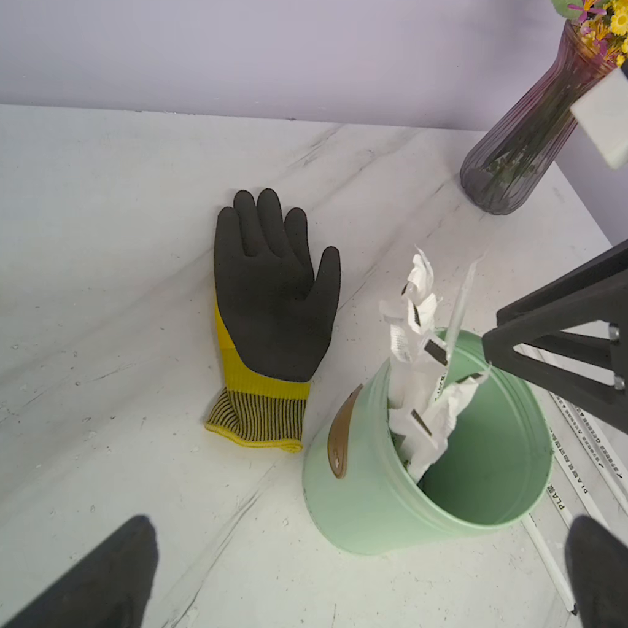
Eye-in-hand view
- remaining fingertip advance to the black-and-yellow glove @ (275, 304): 27.0 centimetres.
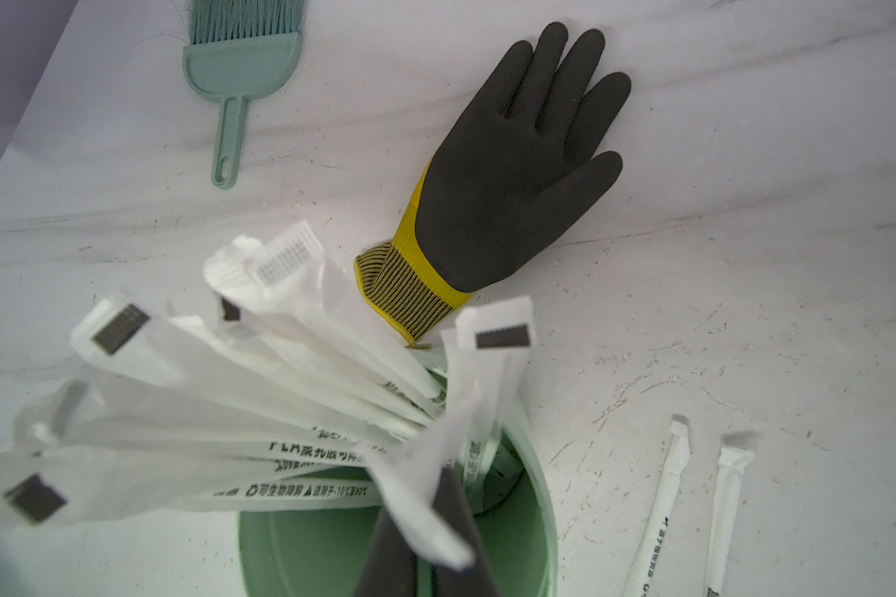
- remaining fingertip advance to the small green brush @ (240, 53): 33.6 centimetres.
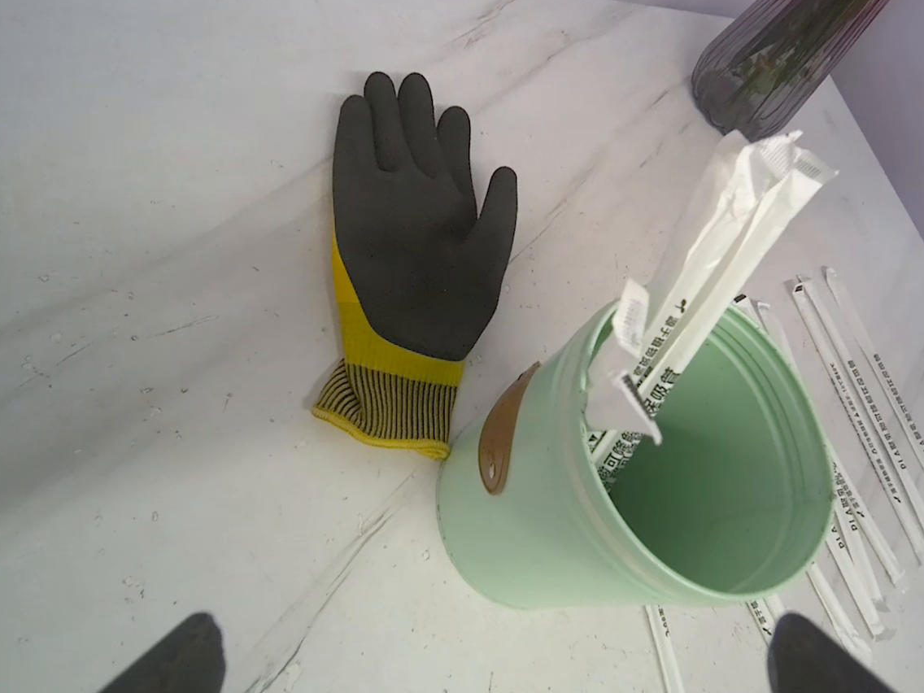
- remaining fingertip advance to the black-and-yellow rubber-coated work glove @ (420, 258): 25.2 centimetres.
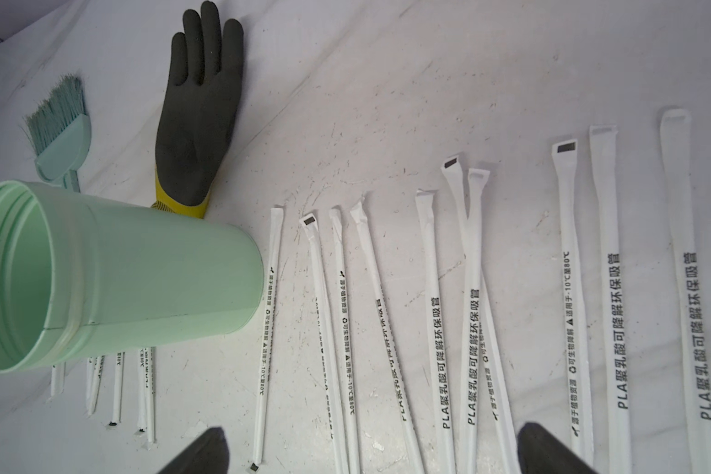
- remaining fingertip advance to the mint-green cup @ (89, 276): 8.9 centimetres.
